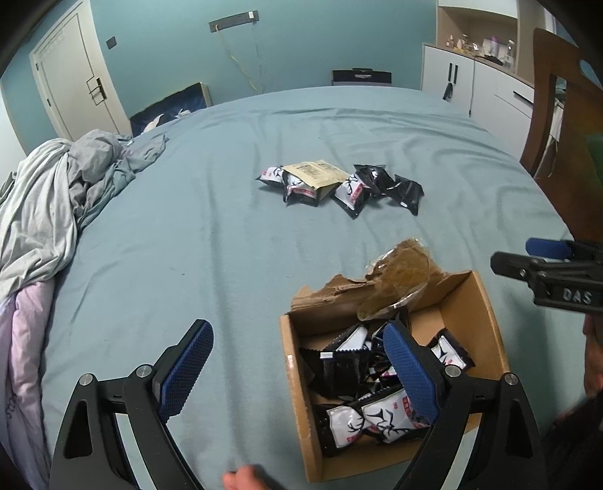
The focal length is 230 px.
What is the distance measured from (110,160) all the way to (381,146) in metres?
0.719

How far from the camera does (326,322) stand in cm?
19.8

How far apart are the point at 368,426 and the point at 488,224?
0.341m

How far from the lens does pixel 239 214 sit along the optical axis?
1.115ft

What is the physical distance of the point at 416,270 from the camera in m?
0.164

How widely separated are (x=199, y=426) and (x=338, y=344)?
0.560 ft

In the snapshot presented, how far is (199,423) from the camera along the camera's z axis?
18.0 cm

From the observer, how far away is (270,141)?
468 mm

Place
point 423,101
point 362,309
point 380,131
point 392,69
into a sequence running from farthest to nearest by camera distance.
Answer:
point 392,69, point 423,101, point 380,131, point 362,309

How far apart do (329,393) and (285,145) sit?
449mm

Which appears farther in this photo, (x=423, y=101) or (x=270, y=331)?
(x=423, y=101)

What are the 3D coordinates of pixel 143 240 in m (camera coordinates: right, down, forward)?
(-0.270, -0.030, 0.337)

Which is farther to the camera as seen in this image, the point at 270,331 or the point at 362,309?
the point at 270,331

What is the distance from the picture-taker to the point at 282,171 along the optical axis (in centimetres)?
34.1

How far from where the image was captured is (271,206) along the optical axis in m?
0.341

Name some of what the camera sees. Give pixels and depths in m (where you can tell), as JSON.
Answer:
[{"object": "black bag", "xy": [361, 76], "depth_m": 1.204}, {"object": "open cardboard box", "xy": [486, 320], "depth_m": 0.148}, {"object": "wooden chair", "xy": [574, 144]}]

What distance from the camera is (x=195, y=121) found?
658 mm

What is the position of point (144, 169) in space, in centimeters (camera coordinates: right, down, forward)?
(-42.5, -24.1, 50.3)
